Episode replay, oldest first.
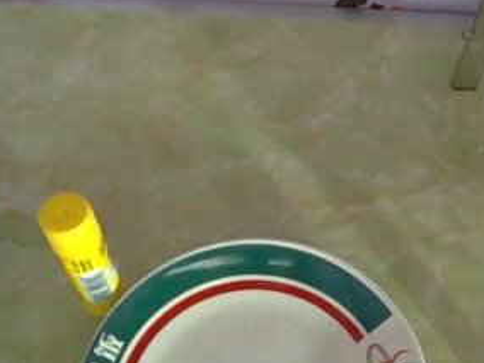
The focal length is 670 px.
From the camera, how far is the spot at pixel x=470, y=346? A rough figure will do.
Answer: 41 cm.
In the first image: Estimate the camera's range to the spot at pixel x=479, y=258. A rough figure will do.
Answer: 44 cm.
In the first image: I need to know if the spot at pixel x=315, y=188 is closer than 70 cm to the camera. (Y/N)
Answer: Y.
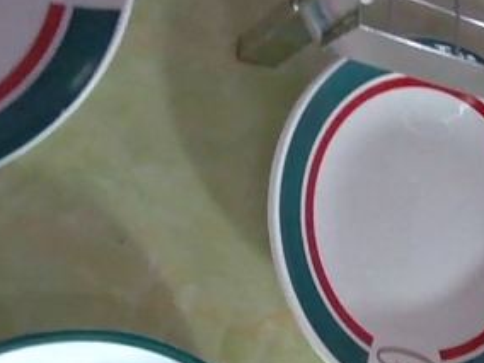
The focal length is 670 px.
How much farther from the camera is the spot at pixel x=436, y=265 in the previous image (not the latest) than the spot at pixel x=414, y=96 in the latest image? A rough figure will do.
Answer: 11 cm.
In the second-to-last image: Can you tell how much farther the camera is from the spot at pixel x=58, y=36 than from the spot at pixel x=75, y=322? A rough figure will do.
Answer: 14 cm.
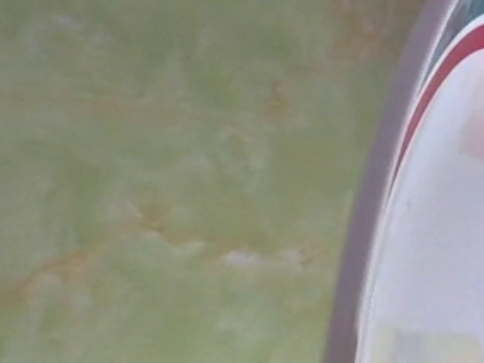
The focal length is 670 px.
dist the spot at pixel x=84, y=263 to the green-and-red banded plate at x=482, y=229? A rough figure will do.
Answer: 11 cm.
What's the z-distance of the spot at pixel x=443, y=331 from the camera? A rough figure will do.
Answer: 15 cm.
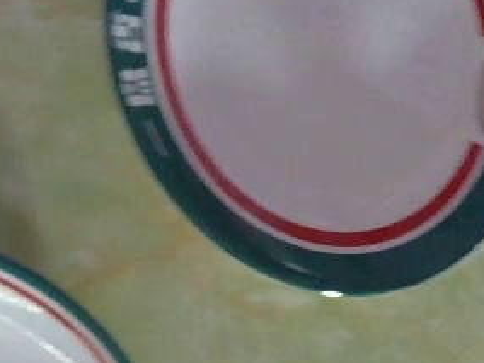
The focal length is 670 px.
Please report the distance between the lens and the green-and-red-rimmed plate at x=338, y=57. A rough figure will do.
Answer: 27 cm.
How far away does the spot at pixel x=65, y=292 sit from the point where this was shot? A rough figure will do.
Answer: 24 cm.
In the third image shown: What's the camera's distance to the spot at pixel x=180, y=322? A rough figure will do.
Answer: 21 cm.
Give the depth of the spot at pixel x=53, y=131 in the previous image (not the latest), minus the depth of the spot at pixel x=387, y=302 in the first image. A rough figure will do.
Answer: -21 cm.
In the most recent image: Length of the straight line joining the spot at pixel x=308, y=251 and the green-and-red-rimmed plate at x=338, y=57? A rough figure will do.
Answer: 8 cm.
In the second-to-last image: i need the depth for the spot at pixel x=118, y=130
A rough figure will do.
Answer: 20 cm.
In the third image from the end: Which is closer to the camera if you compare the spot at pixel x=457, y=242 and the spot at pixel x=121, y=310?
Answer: The spot at pixel x=121, y=310.
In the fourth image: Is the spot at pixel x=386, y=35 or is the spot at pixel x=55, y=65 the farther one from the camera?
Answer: The spot at pixel x=386, y=35.
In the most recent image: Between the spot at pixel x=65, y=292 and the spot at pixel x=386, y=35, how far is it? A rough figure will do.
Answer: 16 cm.
